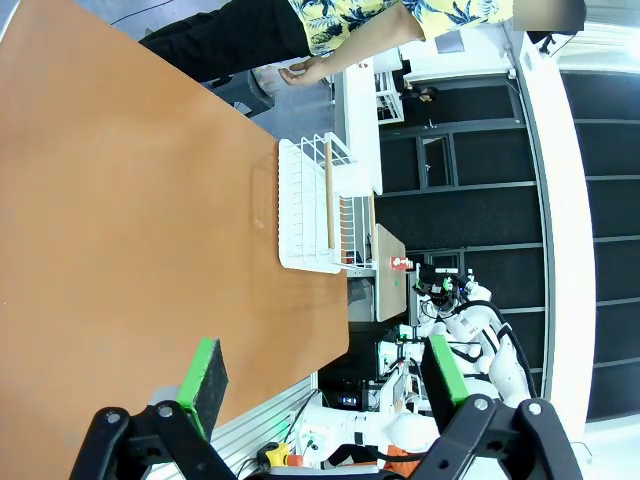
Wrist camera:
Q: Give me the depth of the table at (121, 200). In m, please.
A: 0.414 meters.
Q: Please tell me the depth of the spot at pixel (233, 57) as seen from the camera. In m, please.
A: 0.907 meters.
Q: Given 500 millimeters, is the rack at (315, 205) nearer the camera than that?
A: No.
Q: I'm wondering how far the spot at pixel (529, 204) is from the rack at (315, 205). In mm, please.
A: 3426 millimeters.
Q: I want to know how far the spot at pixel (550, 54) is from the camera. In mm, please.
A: 3111 millimeters.
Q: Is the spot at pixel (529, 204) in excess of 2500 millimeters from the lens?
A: Yes.
